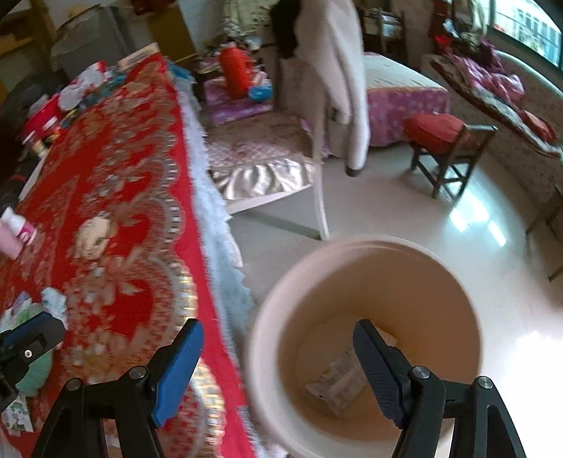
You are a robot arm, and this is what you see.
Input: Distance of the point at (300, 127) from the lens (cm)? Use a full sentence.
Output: From where the picture was taken, the point at (300, 127) is about 86.1 cm away.
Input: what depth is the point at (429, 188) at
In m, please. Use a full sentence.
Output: The point at (429, 188) lies at roughly 1.218 m from the camera.
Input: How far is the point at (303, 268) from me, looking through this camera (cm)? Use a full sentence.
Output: The camera is separated from the point at (303, 268) by 26.7 cm.
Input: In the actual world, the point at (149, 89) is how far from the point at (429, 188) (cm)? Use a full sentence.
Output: The point at (149, 89) and the point at (429, 188) sit about 142.1 cm from each other.
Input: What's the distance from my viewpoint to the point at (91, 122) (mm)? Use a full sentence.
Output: The range from the camera to the point at (91, 122) is 584 mm.
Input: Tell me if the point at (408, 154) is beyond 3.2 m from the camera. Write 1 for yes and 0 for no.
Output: 0
